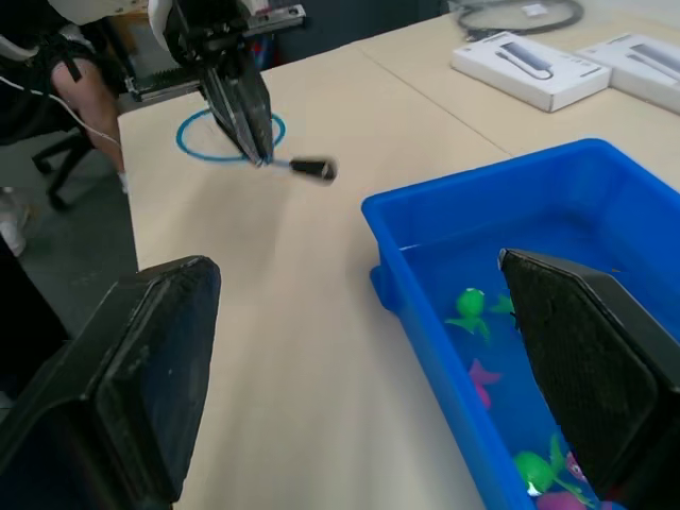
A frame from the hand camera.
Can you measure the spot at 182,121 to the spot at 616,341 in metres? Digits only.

0.631

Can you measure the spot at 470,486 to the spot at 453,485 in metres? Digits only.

0.009

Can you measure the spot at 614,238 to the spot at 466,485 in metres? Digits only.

0.212

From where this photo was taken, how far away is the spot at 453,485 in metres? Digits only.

0.223

